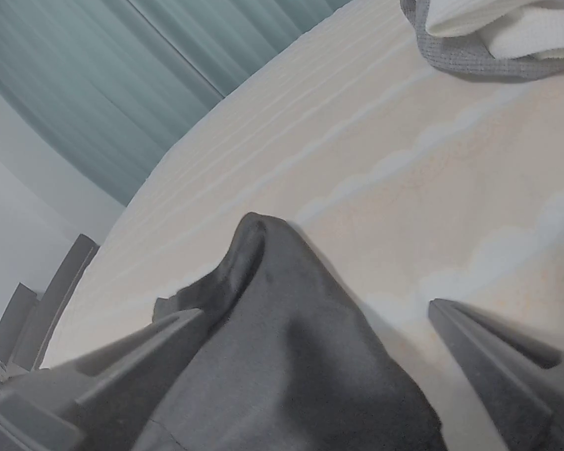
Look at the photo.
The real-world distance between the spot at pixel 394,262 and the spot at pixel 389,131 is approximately 9.5cm.
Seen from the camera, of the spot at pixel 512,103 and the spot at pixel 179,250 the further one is the spot at pixel 179,250.
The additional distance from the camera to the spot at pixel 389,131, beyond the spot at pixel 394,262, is 4.9cm.
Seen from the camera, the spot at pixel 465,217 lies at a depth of 9.0cm.
